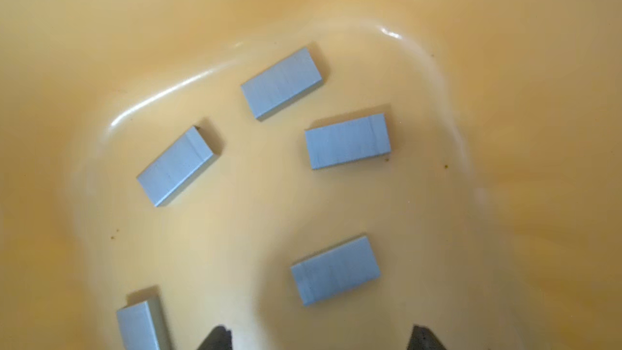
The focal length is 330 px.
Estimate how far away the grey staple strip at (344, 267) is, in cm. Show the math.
Real size ≈ 2.7 cm
Opposite edges: (296, 286), (374, 256)
Size in pixels = √((374 − 296)² + (286 − 256)²) = 84 px
Distance from the camera = focal length × real size ÷ size in pixels = 330 × 2.7 ÷ 84 = 10.6 cm
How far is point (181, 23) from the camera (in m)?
0.10
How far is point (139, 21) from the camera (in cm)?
9.1
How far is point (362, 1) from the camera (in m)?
0.11
